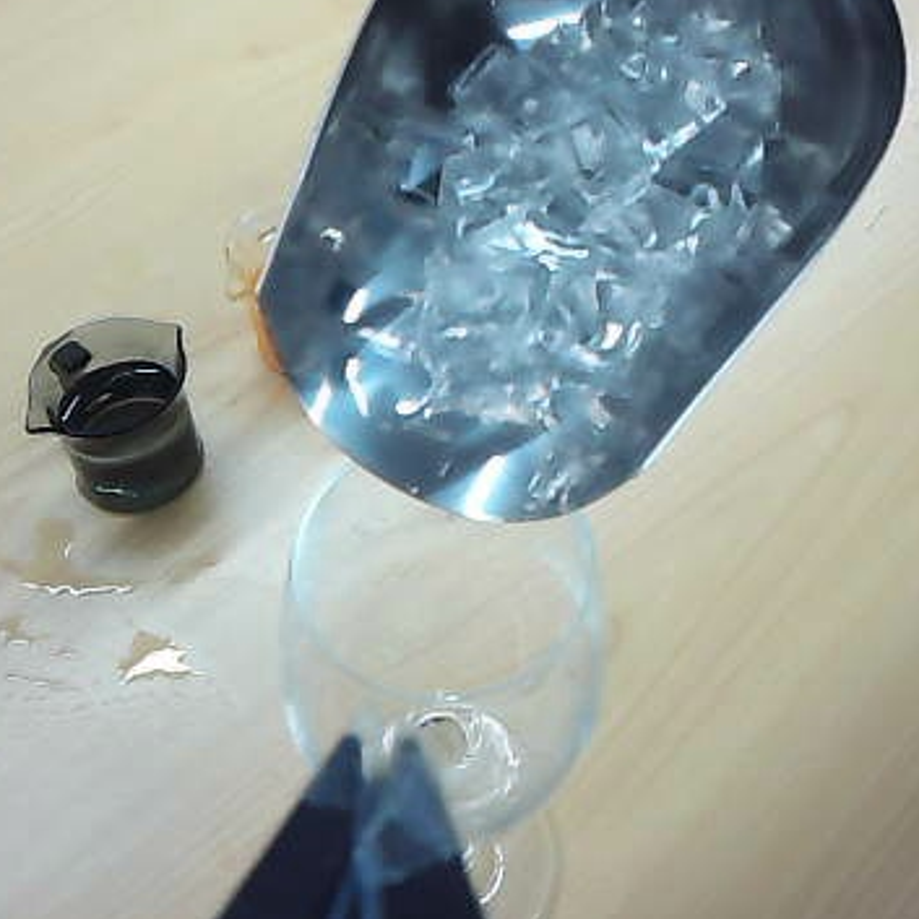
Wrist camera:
to reach the steel ice scoop at x=602, y=183 do the jaws go right? Return a boolean. true
Robot, how far forward along the gripper's pointing direction is the steel ice scoop at x=602, y=183 from your fingertips? Tell me briefly. The steel ice scoop at x=602, y=183: 18.3 cm.
